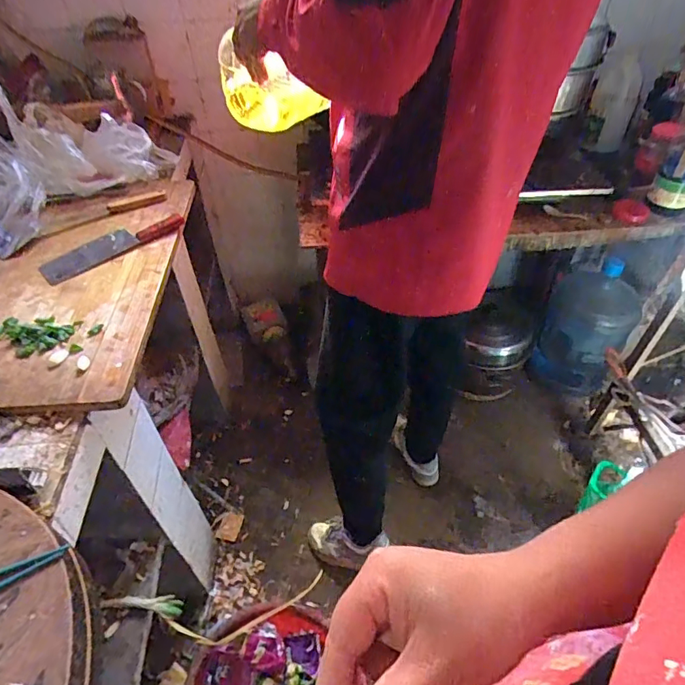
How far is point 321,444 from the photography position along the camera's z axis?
1663 mm

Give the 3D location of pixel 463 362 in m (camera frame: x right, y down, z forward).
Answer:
(0.407, 0.067, 1.632)

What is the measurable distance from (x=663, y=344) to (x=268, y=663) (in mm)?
1219

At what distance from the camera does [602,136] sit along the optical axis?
61.68 inches

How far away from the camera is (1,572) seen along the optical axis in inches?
18.59

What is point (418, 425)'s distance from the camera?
5.346ft

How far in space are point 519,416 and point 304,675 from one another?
1084mm

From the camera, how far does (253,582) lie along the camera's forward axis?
1.335m

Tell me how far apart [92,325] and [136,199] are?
0.411 meters

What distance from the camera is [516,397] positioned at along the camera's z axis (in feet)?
5.550

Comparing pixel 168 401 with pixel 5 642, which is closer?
pixel 5 642

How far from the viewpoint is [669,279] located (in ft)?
5.179

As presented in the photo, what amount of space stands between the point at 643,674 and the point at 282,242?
176.6 centimetres

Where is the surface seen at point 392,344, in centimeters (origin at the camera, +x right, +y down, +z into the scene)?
(16.4, 0.7, 158.5)

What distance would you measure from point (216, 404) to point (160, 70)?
105.1 centimetres

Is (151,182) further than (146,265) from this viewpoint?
Yes

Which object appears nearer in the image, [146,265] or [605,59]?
[146,265]

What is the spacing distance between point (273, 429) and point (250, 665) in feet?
2.770

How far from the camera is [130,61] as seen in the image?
143.4 cm

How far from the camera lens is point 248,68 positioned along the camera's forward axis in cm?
80.4

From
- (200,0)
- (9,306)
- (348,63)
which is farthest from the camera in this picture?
(200,0)

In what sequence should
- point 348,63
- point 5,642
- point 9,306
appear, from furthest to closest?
point 9,306
point 348,63
point 5,642

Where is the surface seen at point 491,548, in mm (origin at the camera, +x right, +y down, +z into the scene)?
(445, 617, 1448)
